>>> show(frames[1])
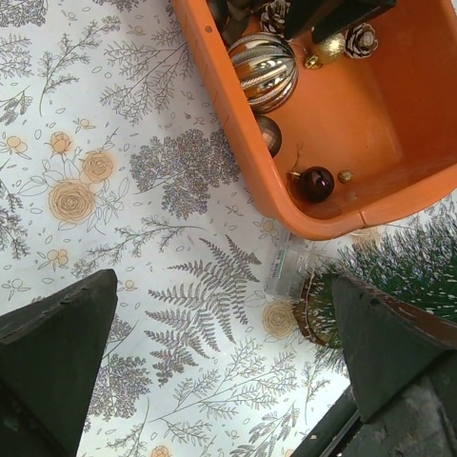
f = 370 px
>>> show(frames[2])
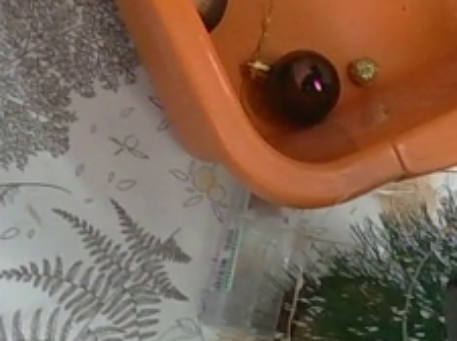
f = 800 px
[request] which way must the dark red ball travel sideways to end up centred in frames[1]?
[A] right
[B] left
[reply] [B] left
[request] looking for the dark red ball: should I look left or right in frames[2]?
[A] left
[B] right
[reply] [B] right
